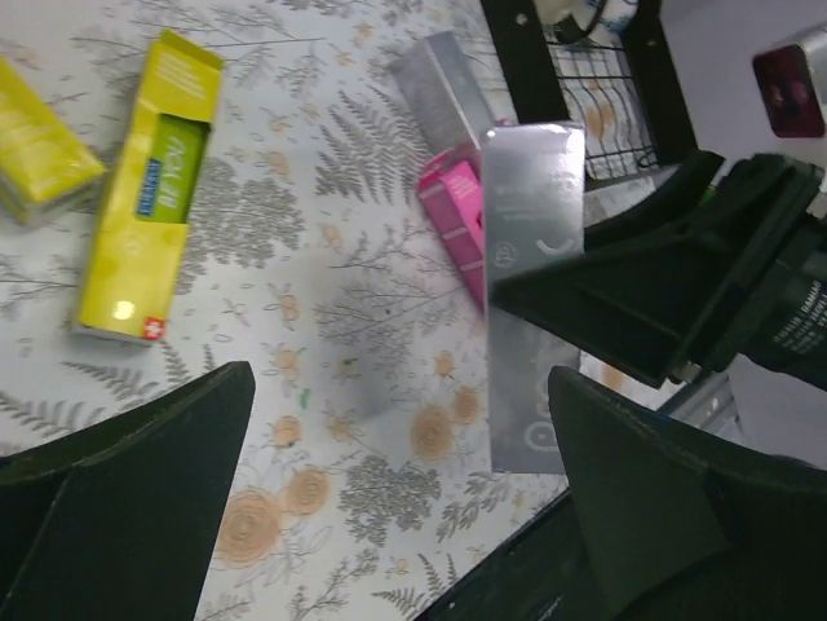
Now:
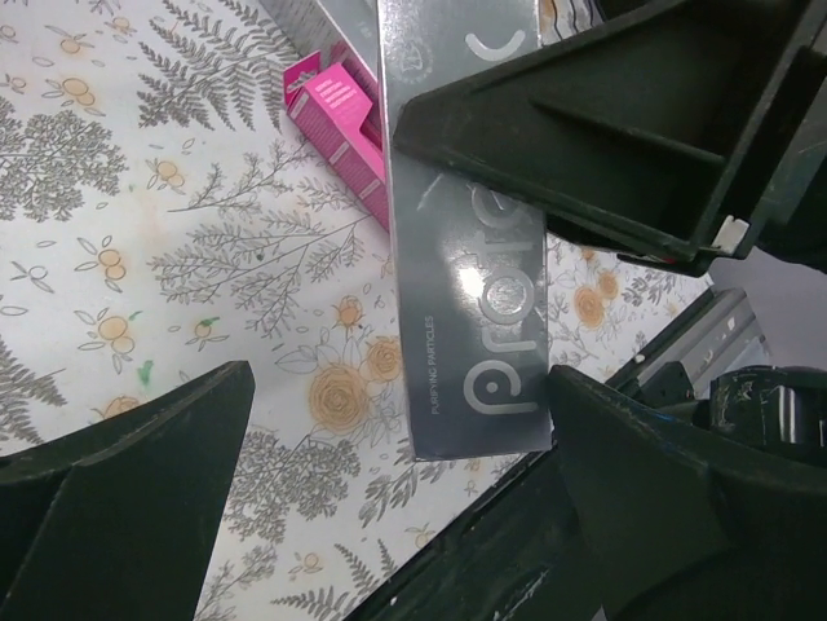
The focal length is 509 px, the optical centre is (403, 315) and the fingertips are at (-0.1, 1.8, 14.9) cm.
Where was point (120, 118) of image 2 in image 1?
[303, 187]
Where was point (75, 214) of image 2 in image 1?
[268, 263]
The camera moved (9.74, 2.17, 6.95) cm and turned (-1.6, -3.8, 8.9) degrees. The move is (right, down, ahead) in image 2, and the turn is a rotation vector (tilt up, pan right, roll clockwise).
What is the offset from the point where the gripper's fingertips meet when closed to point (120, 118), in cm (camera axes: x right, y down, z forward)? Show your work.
In image 1: (303, 187)
Lens distortion: small
Corrected for the turn = (303, 187) rotated by (1.6, 3.8, -8.9) degrees = (317, 188)
Disparity in x = 317 - 120 = 197 px
Pixels from centre = 317 - 403 = -86 px
Depth = (focal length * move right - pixels from centre * move ahead) / disparity = (509 * 9.74 - (-86) * 6.95) / 197 = (4957.66 - (-597.7)) / 197 = 5555.36 / 197 = 28.2 cm
Right of the camera ≈ -15.9 cm
Down from the camera ≈ -11.1 cm
From the fingertips = (right, down, depth) - fingertips = (-15.9, -11.1, 28.2) - (-0.1, 1.8, 14.9) = (-15.8, -12.9, 13.3) cm
Would the fingertips close on that exact spot? no
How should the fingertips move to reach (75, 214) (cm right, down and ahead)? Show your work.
In image 1: (268, 263)
Lens distortion: small
Corrected for the turn = (268, 263) rotated by (1.6, 3.8, -8.9) degrees = (296, 268)
Disparity in x = 296 - 75 = 221 px
Pixels from centre = 296 - 403 = -107 px
Depth = (focal length * move right - pixels from centre * move ahead) / disparity = (509 * 9.74 - (-107) * 6.95) / 221 = (4957.66 - (-743.65)) / 221 = 5701.31 / 221 = 25.8 cm
Right of the camera ≈ -16.9 cm
Down from the camera ≈ -5.2 cm
From the fingertips = (right, down, depth) - fingertips = (-16.9, -5.2, 25.8) - (-0.1, 1.8, 14.9) = (-16.8, -7.0, 10.9) cm
Would the fingertips close on that exact spot? no
